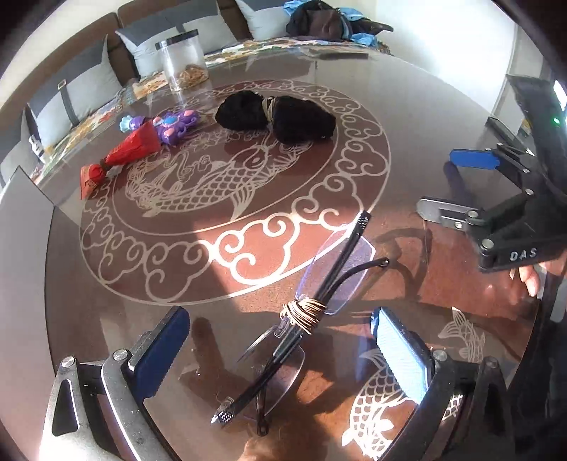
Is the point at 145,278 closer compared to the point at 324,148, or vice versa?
the point at 145,278

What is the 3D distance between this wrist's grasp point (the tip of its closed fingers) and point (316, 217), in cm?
6.1

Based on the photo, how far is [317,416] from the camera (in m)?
0.088

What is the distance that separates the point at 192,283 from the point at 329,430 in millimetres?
119

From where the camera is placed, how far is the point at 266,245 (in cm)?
13.7

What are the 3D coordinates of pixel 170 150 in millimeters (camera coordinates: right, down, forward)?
(-115, -103, 199)

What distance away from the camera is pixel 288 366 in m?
0.103

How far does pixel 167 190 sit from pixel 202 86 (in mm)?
269

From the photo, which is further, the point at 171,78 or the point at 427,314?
the point at 171,78

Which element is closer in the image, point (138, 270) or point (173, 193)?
point (138, 270)

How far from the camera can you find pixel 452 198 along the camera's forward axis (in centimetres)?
14.5

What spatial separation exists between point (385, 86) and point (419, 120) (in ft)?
0.377

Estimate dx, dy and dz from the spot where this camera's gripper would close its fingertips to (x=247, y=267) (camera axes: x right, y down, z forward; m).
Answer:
(-0.018, -0.022, 0.000)

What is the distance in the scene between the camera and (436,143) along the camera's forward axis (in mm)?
183

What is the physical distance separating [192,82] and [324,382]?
46.3 centimetres

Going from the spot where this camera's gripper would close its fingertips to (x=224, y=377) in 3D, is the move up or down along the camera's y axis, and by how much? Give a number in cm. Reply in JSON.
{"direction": "down", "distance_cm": 3.7}

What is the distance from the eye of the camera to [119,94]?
2.037ft

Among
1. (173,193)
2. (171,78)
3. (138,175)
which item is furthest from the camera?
(171,78)

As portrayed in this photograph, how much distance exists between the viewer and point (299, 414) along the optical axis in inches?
3.51

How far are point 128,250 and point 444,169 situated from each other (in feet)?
0.976

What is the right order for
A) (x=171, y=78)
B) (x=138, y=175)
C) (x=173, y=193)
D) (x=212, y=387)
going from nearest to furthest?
(x=212, y=387) < (x=173, y=193) < (x=138, y=175) < (x=171, y=78)

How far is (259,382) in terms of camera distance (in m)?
0.094

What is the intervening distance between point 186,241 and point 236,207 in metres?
0.043

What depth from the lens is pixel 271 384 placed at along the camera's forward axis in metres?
0.098

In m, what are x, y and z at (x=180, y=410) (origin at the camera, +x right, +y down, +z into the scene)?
(-0.057, 0.096, 0.091)

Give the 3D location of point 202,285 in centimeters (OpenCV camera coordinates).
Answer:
(-4.6, 2.4, 12.7)

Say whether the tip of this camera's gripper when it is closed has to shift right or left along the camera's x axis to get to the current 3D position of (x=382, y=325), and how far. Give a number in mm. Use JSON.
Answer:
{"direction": "right", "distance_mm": 53}
